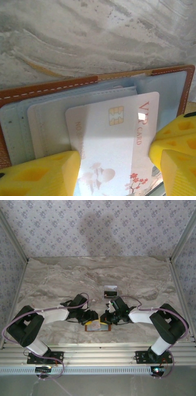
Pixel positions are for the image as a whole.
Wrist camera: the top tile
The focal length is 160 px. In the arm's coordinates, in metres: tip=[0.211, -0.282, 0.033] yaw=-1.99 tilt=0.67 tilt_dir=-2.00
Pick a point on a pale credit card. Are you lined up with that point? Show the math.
Pale credit card: pixel (114, 134)
Where the gripper would land if it went straight down: (110, 150)
Error right in the image ≈ 0.004 m
Error up in the image ≈ 0.011 m
Image right, in the arm's axes = (cos(yaw), sin(yaw)) = (cos(-1.99), sin(-1.99)) = (-0.407, -0.913)
Image up, in the arm's axes = (-sin(yaw), cos(yaw)) = (0.913, -0.407)
Move = error right × image right + error up × image up = 0.004 × (-0.407, -0.913) + 0.011 × (0.913, -0.407) = (0.008, -0.008) m
New position = tip + move = (0.211, -0.282) + (0.008, -0.008) = (0.219, -0.290) m
Distance to move = √(0.008² + (-0.008)²) = 0.011 m
Lined up (within 0.02 m)? 0.011 < 0.02, so yes
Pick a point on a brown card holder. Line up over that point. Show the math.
Brown card holder: pixel (44, 87)
Where the gripper would land if it went straight down: (110, 150)
Error right in the image ≈ -0.027 m
Error up in the image ≈ 0.045 m
Image right, in the arm's axes = (cos(yaw), sin(yaw)) = (cos(-1.99), sin(-1.99)) = (-0.407, -0.913)
Image up, in the arm's axes = (-sin(yaw), cos(yaw)) = (0.913, -0.407)
Move = error right × image right + error up × image up = -0.027 × (-0.407, -0.913) + 0.045 × (0.913, -0.407) = (0.052, 0.006) m
New position = tip + move = (0.211, -0.282) + (0.052, 0.006) = (0.263, -0.276) m
Distance to move = √(0.052² + 0.006²) = 0.052 m
Lined up to begin with (within 0.02 m)? 0.052 ≥ 0.02, so no
